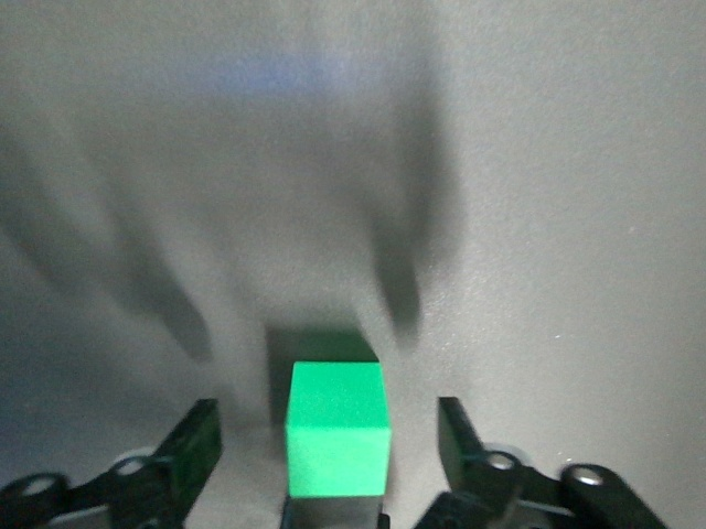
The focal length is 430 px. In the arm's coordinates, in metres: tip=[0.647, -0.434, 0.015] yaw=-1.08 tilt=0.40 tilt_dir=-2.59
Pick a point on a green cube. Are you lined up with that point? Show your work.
Green cube: at (339, 432)
Spot straight below the gripper: (329, 430)
Error right in the image ≈ 0.005 m
Error up in the image ≈ 0.026 m
Image right, in the arm's axes = (cos(yaw), sin(yaw)) = (cos(-1.08), sin(-1.08)) = (0.471, -0.882)
Image up, in the arm's axes = (-sin(yaw), cos(yaw)) = (0.882, 0.471)
Move = error right × image right + error up × image up = 0.005 × (0.471, -0.882) + 0.026 × (0.882, 0.471) = (0.025, 0.008) m
Goal = tip + move = (0.647, -0.434) + (0.025, 0.008) = (0.672, -0.426) m
Length of the move = √(0.025² + 0.008²) = 0.026 m
Lined up (within 0.02 m)? 0.026 ≥ 0.02, so no
